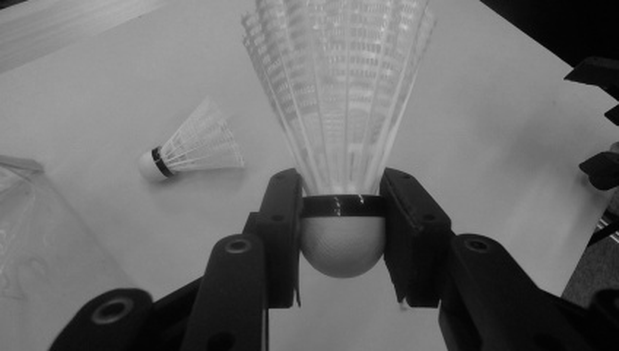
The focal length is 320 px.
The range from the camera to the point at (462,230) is 30.5 centimetres.
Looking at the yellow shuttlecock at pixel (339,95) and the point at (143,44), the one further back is the point at (143,44).
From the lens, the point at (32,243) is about 23.4 centimetres away.
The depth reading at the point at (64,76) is 29.2 centimetres.
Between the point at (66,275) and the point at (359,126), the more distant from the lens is the point at (66,275).
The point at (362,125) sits 7.8 centimetres from the camera.
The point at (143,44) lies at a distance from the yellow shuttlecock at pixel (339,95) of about 32.5 centimetres.
